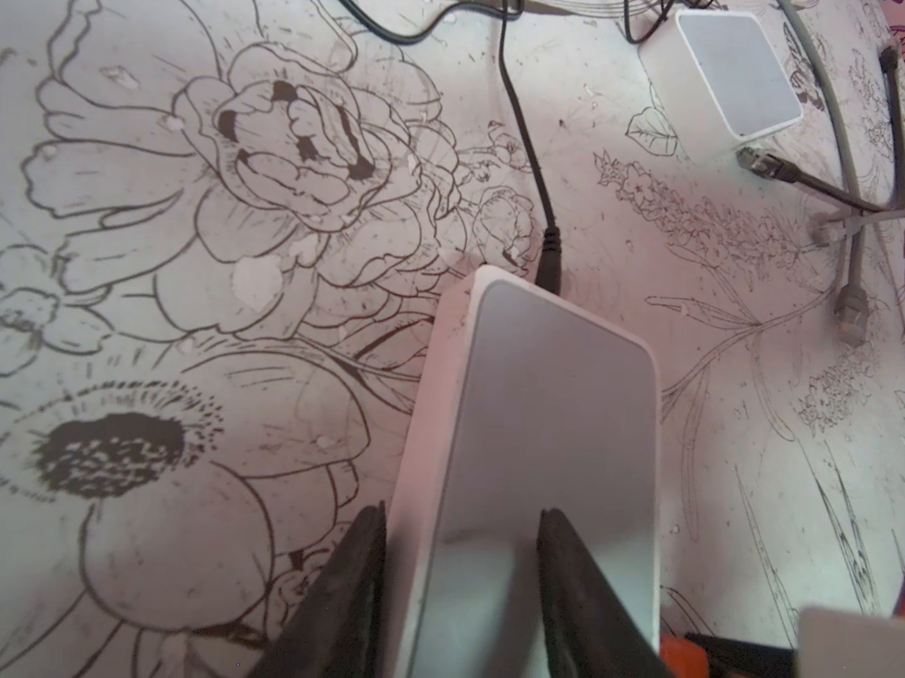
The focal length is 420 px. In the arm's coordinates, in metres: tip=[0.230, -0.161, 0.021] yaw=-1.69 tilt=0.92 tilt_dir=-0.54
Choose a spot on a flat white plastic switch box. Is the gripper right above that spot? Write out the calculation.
Flat white plastic switch box: at (533, 435)
Spot straight below the gripper: (457, 538)
Gap right in the picture ≈ 0.016 m
Gap up in the picture ≈ 0.020 m
Picture right, in the arm's axes = (cos(yaw), sin(yaw)) = (cos(-1.69), sin(-1.69)) = (-0.119, -0.993)
Picture up, in the arm's axes = (-sin(yaw), cos(yaw)) = (0.993, -0.119)
Move = gap right · picture right + gap up · picture up = 0.016 · (-0.119, -0.993) + 0.020 · (0.993, -0.119) = (0.018, -0.018) m
Goal = tip + move = (0.230, -0.161) + (0.018, -0.018) = (0.248, -0.179) m
Length of the move = √(0.018² + (-0.018)²) = 0.025 m
Lined up (within 0.02 m)? 0.025 ≥ 0.02, so no
